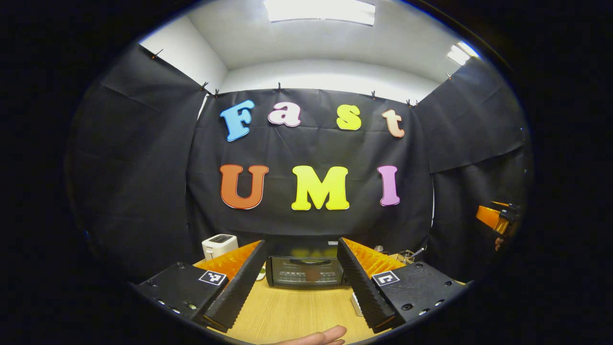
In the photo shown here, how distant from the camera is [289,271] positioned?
0.44m

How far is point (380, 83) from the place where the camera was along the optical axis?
1322mm

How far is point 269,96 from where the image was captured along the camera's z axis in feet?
3.29

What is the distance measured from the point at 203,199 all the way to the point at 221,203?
0.11m

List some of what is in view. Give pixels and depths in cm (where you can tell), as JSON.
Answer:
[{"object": "white toaster", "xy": [219, 245], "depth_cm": 52.5}, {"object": "black electric oven", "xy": [306, 270], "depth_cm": 44.3}, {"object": "wooden table", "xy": [297, 311]}]

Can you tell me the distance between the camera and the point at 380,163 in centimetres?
92.4

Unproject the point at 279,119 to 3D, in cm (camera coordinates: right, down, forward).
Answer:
(-17.4, -43.9, 97.7)

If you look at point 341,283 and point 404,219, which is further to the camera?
point 404,219

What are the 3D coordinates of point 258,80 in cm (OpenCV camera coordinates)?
(-47.7, -111.5, 125.2)

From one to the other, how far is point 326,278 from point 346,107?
1.21 meters

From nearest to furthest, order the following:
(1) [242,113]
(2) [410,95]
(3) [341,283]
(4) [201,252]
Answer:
(3) [341,283] → (4) [201,252] → (1) [242,113] → (2) [410,95]

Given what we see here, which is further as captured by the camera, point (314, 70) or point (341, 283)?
point (314, 70)

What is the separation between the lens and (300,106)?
100.9cm

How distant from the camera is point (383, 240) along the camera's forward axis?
0.80 m

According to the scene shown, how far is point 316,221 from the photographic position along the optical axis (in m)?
0.82

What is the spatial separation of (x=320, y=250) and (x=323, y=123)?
34.73 inches

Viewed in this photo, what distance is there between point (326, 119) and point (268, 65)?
1215 mm

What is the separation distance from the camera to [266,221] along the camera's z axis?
80.1 centimetres
